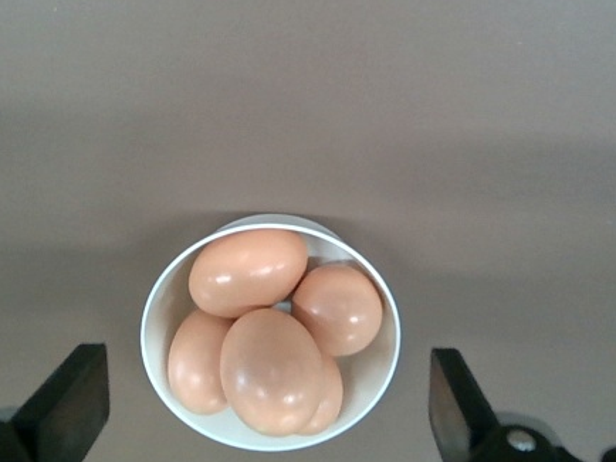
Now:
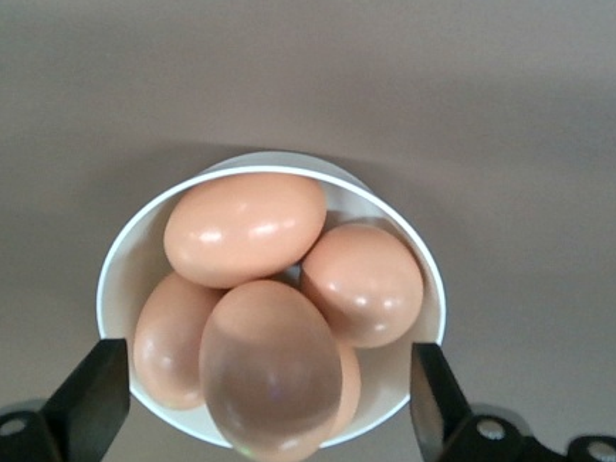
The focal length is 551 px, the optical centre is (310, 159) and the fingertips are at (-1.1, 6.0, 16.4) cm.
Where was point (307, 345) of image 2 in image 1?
[298, 352]
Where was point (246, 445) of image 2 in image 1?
[257, 441]
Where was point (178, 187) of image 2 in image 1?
[197, 244]
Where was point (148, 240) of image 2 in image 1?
[177, 285]
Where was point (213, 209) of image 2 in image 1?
[224, 258]
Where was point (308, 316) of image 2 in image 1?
[299, 335]
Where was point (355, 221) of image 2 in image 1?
[331, 263]
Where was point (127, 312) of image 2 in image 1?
[162, 341]
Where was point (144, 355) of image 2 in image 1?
[177, 373]
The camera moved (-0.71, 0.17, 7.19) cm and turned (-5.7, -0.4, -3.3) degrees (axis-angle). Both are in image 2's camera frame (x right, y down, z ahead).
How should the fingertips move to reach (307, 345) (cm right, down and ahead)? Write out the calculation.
Match in image 1: (298, 352)
Lens distortion: small
Without the rotation = (298, 352) rotated by (5.7, 0.4, 3.3) degrees = (293, 291)
Disparity in y = 291 − 345 = -54 px
Pixels from centre = 291 − 159 = 132 px
Depth = (focal length × move down − pixels from centre × move ahead) ÷ disparity = (551 × 0.17 − 132 × 7.19) ÷ (-54) = (93.67 − 949.08) ÷ (-54) = -855.41 ÷ (-54) = 15.8 cm
Right of the camera = (x − centre x) × depth ÷ focal length = (307 − 310) × 15.8 ÷ 551 = -0.1 cm
Down from the camera = (y − centre y) × depth ÷ focal length = (345 − 159) × 15.8 ÷ 551 = 5.3 cm
Offset = (right, down, depth) − fingertips = (-0.1, 5.3, 15.8) − (-1.1, 6.0, 16.4) = (1.0, -0.7, -0.6) cm
Between the fingers? yes
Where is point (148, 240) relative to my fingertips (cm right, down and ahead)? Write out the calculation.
Match in image 1: (177, 285)
Lens distortion: small
Without the rotation = (177, 285) rotated by (5.7, 0.4, 3.3) degrees = (178, 221)
Disparity in x = 178 − 148 = 30 px
Pixels from centre = 178 − 310 = -132 px
Depth = (focal length × move right − pixels from centre × move ahead) ÷ disparity = (551 × (-0.71) − (-132) × 7.19) ÷ 30 = (-391.21 − (-949.08)) ÷ 30 = 557.87 ÷ 30 = 18.6 cm
Right of the camera = (x − centre x) × depth ÷ focal length = (148 − 310) × 18.6 ÷ 551 = -5.5 cm
Down from the camera = (y − centre y) × depth ÷ focal length = (240 − 159) × 18.6 ÷ 551 = 2.7 cm
Offset = (right, down, depth) − fingertips = (-5.5, 2.7, 18.6) − (-1.1, 6.0, 16.4) = (-4.4, -3.3, 2.2) cm
Between the fingers? no
